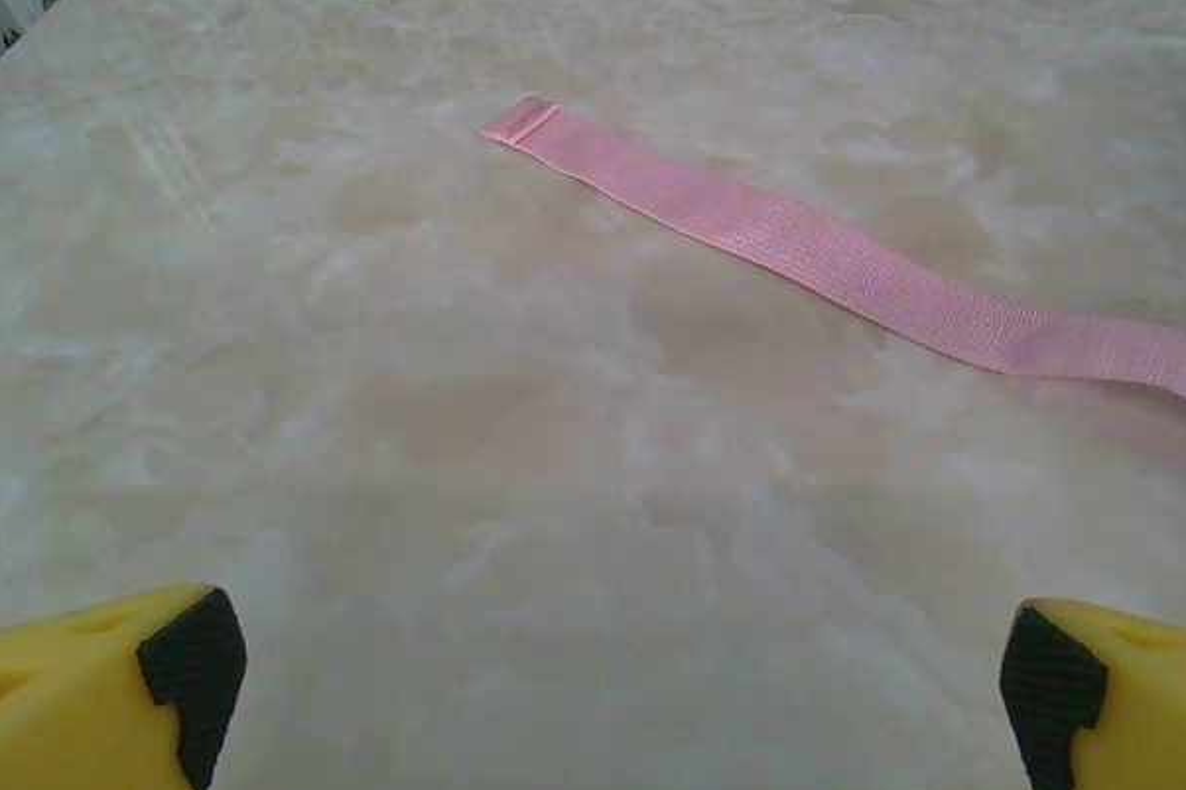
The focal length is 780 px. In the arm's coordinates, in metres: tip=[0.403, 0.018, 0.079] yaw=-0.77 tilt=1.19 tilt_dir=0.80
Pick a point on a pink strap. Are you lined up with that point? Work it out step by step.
Pink strap: pixel (781, 235)
Spot straight below the gripper: (619, 772)
Offset right in the image ~ 0.048 m
Offset up in the image ~ 0.144 m
Image right, in the arm's axes = (cos(yaw), sin(yaw)) = (cos(-0.77), sin(-0.77)) = (0.718, -0.696)
Image up, in the arm's axes = (-sin(yaw), cos(yaw)) = (0.696, 0.718)
Move = offset right * image right + offset up * image up = 0.048 * (0.718, -0.696) + 0.144 * (0.696, 0.718) = (0.135, 0.070) m
New position = tip + move = (0.403, 0.018) + (0.135, 0.070) = (0.538, 0.088) m
Length of the move = sqrt(0.135**2 + 0.070**2) = 0.152 m
Lined up (within 0.02 m)? 0.152 >= 0.02, so no
